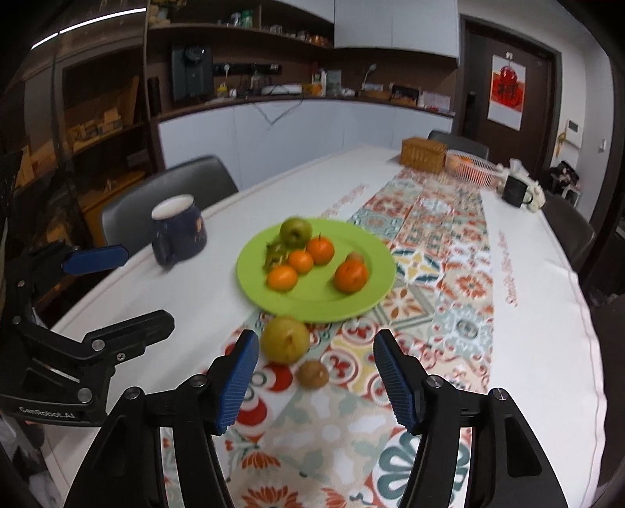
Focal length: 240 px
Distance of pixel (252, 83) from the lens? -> 126.0 cm
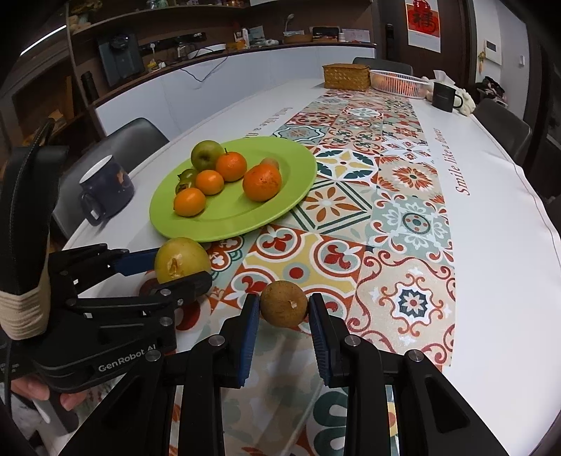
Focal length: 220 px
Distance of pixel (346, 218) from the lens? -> 21.1 cm
